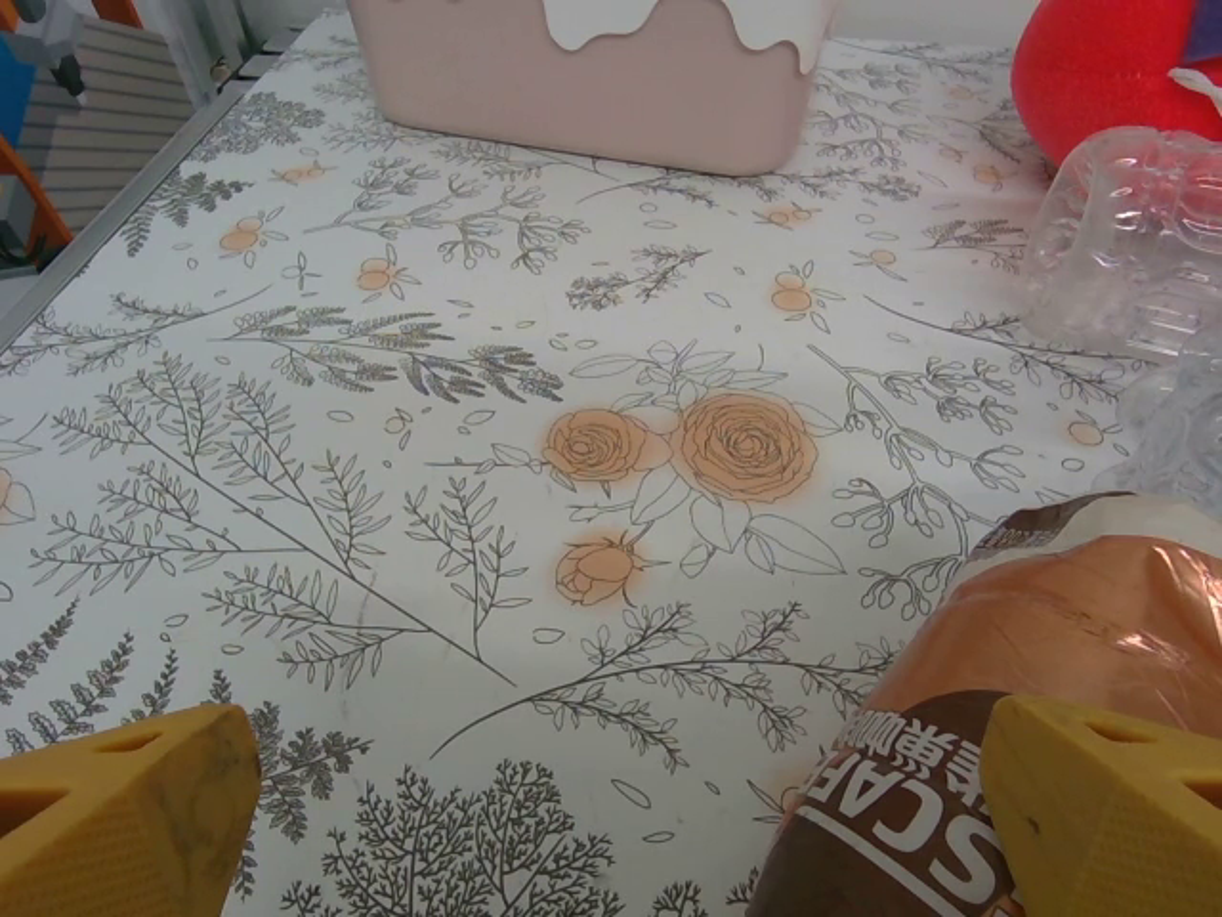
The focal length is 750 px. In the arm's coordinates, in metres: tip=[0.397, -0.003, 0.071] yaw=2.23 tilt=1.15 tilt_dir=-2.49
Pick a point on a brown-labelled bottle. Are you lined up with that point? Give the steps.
Brown-labelled bottle: at (1033, 631)
Where the gripper would land, going straight down: (612, 861)
Error right in the image ≈ 0.062 m
Error up in the image ≈ 0.018 m
Image right, in the arm's axes = (cos(yaw), sin(yaw)) = (cos(2.23), sin(2.23)) = (-0.612, 0.790)
Image up, in the arm's axes = (-sin(yaw), cos(yaw)) = (-0.790, -0.612)
Move = error right × image right + error up × image up = 0.062 × (-0.612, 0.790) + 0.018 × (-0.790, -0.612) = (-0.052, 0.038) m
Goal = tip + move = (0.397, -0.003) + (-0.052, 0.038) = (0.345, 0.035) m
Distance to move = √((-0.052)² + 0.038²) = 0.064 m
Lined up (within 0.02 m)? 0.064 ≥ 0.02, so no
